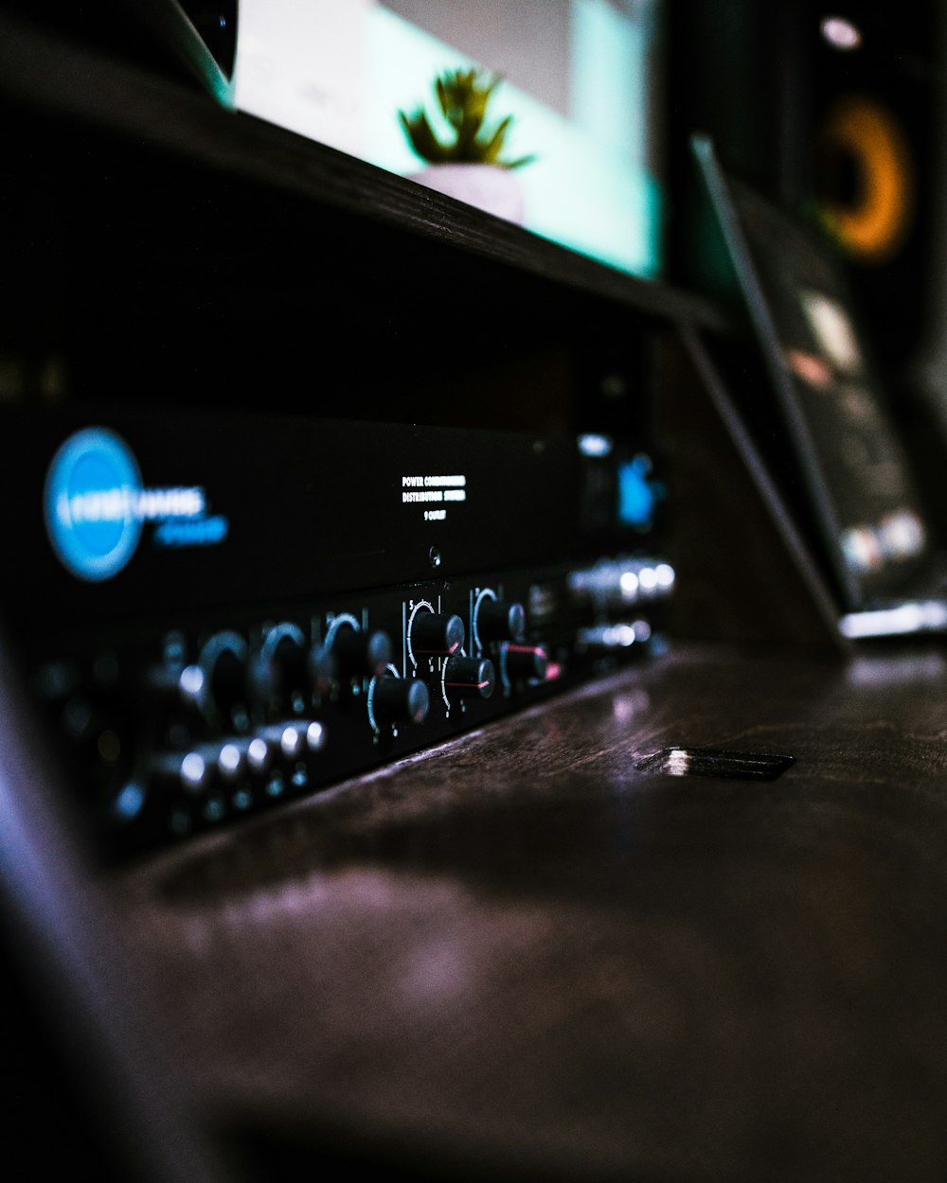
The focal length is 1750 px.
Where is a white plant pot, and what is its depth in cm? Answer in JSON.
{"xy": [478, 187], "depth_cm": 100.9}
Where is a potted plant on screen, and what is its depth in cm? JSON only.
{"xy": [468, 146], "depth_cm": 103.4}
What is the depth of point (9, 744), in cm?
59.4
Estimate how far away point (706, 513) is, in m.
1.219
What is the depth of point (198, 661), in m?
0.667
